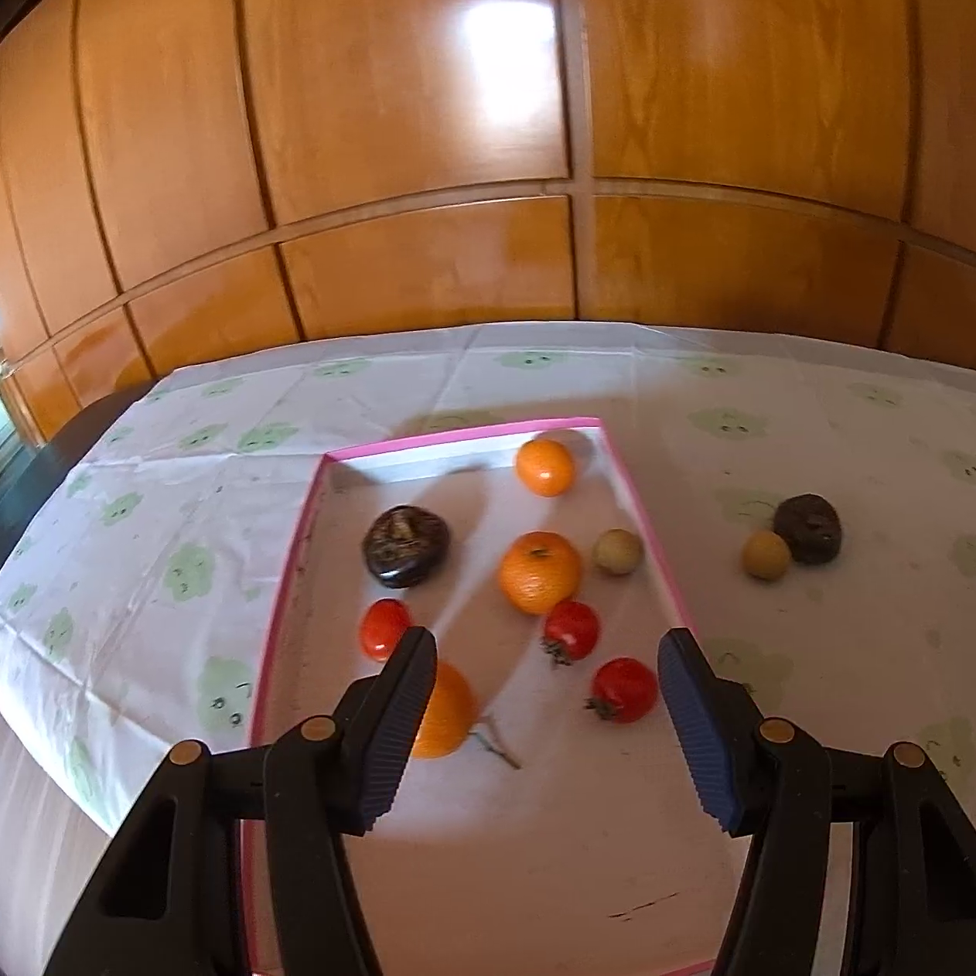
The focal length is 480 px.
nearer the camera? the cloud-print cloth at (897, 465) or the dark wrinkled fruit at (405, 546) The dark wrinkled fruit.
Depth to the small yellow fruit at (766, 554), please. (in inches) 9.1 in.
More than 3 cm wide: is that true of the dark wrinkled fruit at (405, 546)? Yep.
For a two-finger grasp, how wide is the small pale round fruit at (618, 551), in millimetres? 26 mm.
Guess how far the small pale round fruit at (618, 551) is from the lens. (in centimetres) 23.1 cm.
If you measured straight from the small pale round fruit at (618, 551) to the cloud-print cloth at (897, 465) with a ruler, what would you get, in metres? 0.264 m.
